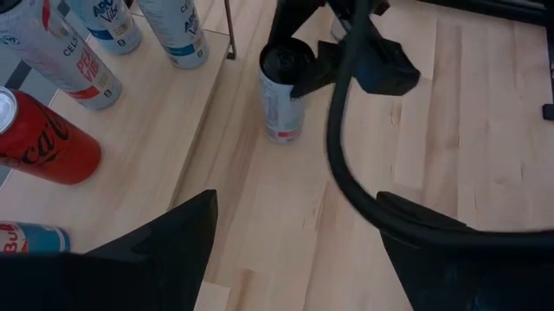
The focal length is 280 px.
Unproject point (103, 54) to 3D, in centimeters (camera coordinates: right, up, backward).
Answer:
(-24.6, 14.6, -38.9)

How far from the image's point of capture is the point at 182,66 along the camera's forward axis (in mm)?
382

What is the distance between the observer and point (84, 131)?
1.051ft

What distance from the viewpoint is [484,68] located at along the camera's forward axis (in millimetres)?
465

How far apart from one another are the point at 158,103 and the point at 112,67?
0.294 ft

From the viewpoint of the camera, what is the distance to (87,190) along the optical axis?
331 millimetres

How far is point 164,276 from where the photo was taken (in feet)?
0.199

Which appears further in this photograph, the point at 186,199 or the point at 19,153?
the point at 186,199

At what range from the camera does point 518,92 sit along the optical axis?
17.83 inches

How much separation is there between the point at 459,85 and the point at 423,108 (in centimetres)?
8.0

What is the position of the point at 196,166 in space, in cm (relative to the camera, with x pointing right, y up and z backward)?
(-11.5, -1.1, -39.3)

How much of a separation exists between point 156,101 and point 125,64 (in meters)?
0.077

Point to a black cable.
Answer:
(346, 174)

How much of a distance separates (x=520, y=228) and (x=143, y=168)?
51.0 centimetres

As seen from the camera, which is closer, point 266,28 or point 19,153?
point 19,153

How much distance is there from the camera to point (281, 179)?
15.44 inches

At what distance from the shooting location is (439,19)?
1.619 ft

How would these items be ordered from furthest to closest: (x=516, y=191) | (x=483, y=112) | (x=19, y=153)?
(x=483, y=112), (x=516, y=191), (x=19, y=153)
